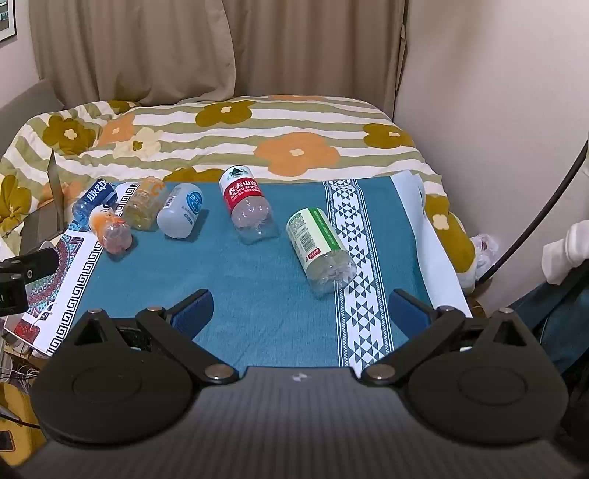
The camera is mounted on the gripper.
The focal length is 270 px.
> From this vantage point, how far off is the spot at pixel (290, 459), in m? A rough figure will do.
About 0.03 meters.
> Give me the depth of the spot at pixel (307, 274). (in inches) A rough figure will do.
Somewhere near 13 inches.
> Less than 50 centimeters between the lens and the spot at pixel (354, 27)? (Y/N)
N
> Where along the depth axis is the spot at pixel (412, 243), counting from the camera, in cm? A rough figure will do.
Roughly 41 centimeters from the viewpoint.
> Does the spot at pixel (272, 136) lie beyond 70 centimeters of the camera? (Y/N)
Y
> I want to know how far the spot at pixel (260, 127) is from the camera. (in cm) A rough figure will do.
Roughly 103 centimeters.
